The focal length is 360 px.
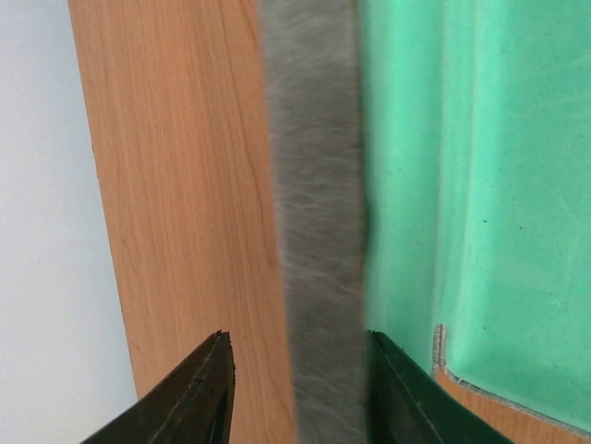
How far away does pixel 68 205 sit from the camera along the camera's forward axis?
31.0 centimetres

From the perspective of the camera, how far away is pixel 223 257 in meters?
0.215

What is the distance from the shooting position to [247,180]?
186 mm

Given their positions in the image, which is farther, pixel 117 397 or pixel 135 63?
pixel 117 397

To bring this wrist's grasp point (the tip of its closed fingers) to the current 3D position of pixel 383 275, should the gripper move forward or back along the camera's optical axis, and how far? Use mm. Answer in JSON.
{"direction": "forward", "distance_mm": 47}

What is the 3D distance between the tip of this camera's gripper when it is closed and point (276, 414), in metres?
0.151

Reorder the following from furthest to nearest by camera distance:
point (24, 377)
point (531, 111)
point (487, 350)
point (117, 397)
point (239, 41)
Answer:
point (117, 397) → point (24, 377) → point (239, 41) → point (487, 350) → point (531, 111)

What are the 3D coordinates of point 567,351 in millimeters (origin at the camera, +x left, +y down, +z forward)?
(-87, 40, 113)

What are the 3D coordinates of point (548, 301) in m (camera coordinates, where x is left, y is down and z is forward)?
(-0.081, 0.025, 0.113)

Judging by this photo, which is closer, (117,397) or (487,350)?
(487,350)

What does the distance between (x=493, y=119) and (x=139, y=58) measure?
20.2cm

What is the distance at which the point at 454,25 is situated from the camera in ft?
0.362

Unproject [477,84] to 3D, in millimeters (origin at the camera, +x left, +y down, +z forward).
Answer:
(-57, -43, 111)

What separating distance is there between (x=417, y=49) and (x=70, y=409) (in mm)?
406

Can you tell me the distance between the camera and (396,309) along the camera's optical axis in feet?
0.466

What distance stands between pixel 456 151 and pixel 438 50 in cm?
3.3

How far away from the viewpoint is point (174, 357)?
290 millimetres

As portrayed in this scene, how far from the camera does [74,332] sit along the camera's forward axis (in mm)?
329

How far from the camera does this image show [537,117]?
0.103 metres

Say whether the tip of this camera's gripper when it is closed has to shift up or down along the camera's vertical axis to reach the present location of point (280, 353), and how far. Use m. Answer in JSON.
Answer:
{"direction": "down", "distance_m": 0.039}

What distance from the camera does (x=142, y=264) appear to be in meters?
0.284

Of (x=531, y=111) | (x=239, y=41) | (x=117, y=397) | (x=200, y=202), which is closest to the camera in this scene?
(x=531, y=111)

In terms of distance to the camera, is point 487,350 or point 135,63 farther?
point 135,63

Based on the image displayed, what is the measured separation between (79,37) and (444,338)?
0.303 metres

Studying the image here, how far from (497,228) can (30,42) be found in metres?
0.340

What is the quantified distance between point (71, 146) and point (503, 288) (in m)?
0.330

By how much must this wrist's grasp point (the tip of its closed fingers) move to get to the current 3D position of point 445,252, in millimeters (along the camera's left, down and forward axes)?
(-54, -24, 34)
